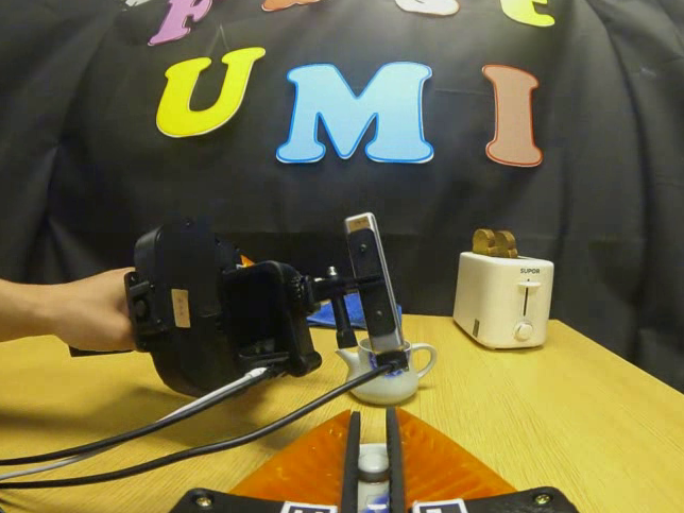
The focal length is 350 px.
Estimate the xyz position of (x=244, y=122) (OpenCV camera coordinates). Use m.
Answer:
(-0.237, -0.362, 0.735)

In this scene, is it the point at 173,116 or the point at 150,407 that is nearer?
the point at 150,407

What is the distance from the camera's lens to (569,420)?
24.9cm

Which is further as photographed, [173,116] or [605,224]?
[173,116]

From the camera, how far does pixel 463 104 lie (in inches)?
26.84

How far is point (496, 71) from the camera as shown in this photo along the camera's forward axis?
667 mm

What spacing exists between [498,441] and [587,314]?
596mm

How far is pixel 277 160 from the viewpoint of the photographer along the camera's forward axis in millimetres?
733

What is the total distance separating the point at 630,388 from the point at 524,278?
252mm

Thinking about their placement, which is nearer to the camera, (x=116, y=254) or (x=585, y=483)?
(x=585, y=483)

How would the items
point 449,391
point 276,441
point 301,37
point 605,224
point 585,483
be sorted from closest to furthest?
1. point 585,483
2. point 276,441
3. point 449,391
4. point 605,224
5. point 301,37

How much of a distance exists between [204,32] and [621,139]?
1.219 meters

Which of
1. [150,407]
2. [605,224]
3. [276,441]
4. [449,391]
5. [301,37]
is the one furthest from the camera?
[301,37]

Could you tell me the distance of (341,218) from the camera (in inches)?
28.76

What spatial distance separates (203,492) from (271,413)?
0.258 meters

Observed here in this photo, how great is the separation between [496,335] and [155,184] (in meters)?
0.853

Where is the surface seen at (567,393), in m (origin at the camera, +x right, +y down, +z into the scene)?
(0.265, 0.185, 0.308)

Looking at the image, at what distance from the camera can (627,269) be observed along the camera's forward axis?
1.881ft

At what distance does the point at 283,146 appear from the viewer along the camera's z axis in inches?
28.68

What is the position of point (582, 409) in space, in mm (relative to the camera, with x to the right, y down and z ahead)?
(257, 188, 264)

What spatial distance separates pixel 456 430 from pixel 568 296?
598mm

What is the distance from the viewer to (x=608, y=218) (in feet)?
2.008

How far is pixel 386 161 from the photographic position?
709 millimetres
